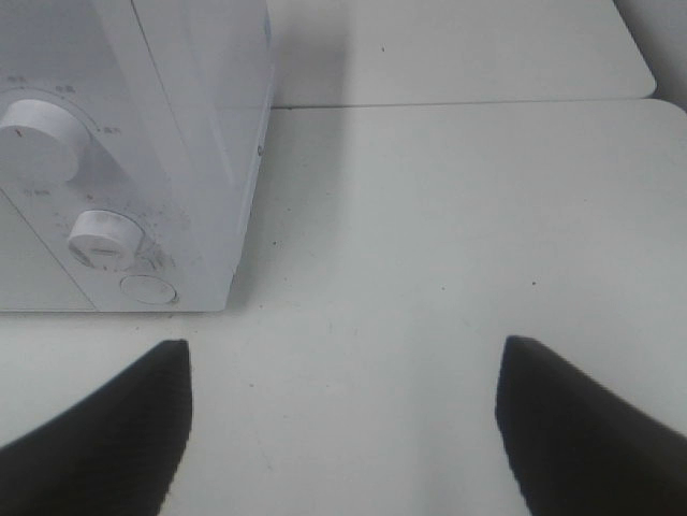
How far is the knobs at (106,238) away from the spot at (166,76) (centimeters)?
=> 9.2
How far is the spot at (251,65) away from the spot at (203,173) (centimeters)?
=> 16.8
How far is the spot at (636,330) away from the spot at (466,184) (centimeters)?
=> 17.6
How far is the spot at (15,362) away from the spot at (423,363) (centimeters)?
=> 28.8
